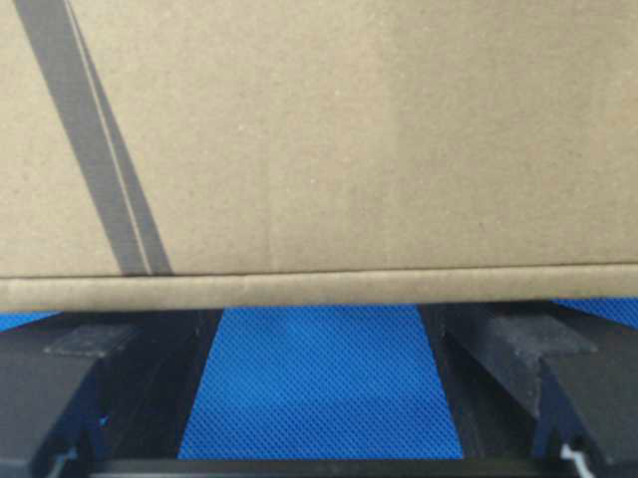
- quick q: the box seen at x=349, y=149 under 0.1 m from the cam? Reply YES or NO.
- YES.
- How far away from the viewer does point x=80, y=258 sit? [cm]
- 8.8 cm, roughly.
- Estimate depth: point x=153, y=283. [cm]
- Looks like 8.9 cm.
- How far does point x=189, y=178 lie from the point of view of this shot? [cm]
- Estimated at 8.3 cm.
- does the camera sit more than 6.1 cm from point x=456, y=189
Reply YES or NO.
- YES.
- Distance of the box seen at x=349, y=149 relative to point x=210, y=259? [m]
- Approximately 0.023 m.
